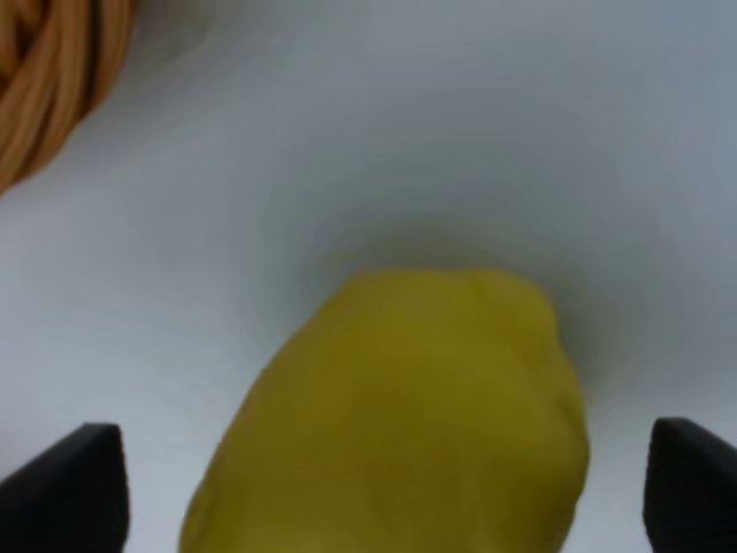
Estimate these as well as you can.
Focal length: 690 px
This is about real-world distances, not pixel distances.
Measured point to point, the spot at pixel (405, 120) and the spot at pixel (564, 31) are 0.034 metres apart.
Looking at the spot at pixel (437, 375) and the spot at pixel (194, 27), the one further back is the spot at pixel (194, 27).
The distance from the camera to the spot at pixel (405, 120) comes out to 0.141 metres.
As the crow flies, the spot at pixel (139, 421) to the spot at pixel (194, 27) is 0.093 metres.
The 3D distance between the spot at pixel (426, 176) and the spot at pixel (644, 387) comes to 0.062 metres.
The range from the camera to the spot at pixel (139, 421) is 0.172 metres.
